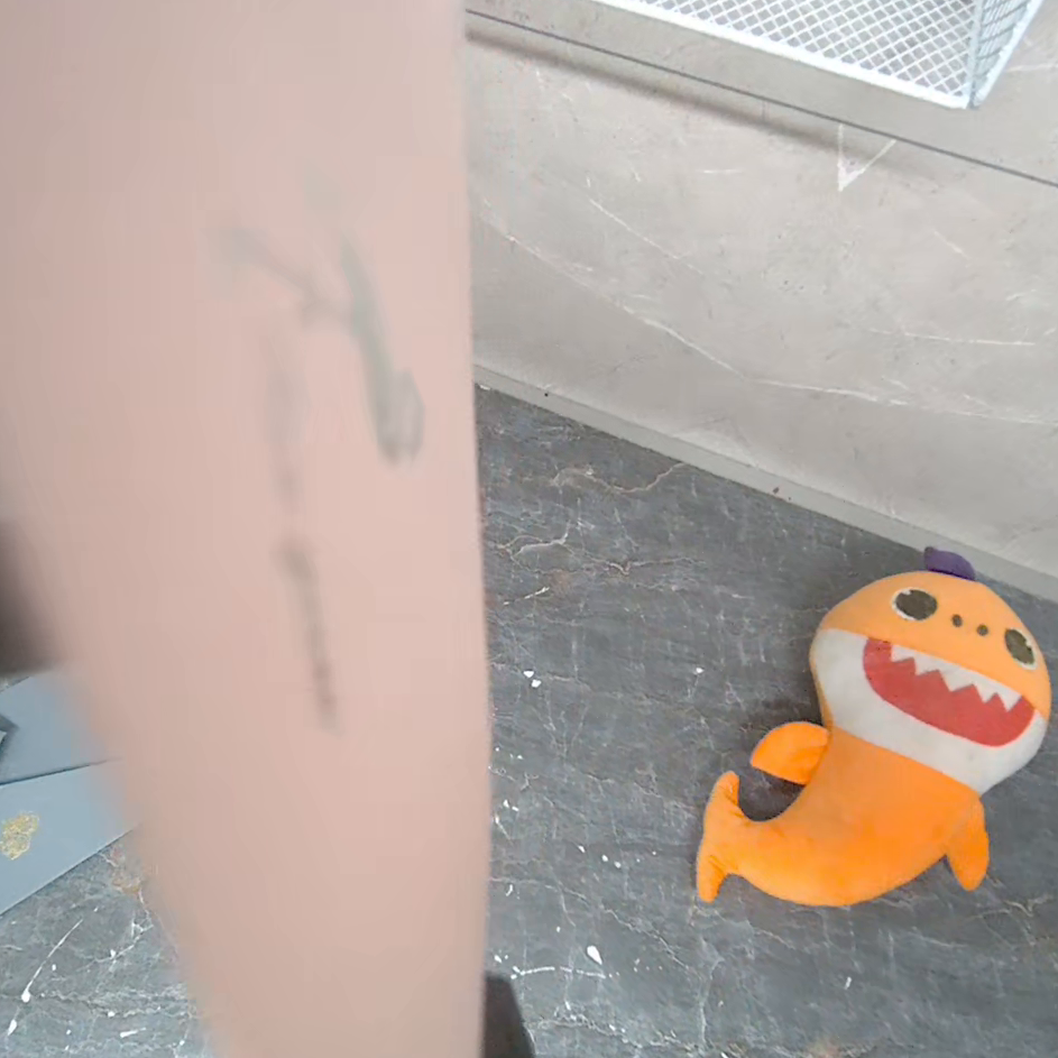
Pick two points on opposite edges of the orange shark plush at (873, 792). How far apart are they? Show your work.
True span ≈ 19.3 cm
Edges: (802, 902), (1000, 599)
Span in pixels = √((1000 - 802)² + (902 - 599)²) = 362 px
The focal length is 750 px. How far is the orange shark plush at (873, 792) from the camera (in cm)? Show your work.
Depth = focal length · true span / span in pixels = 750 · 19.3 / 362 = 40.0 cm
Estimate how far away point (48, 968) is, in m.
0.369
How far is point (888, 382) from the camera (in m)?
0.511
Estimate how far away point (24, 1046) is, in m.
0.352
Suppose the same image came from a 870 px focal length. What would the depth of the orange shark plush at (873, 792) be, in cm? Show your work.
Depth = focal length · true span / span in pixels = 870 · 19.3 / 362 = 46.4 cm
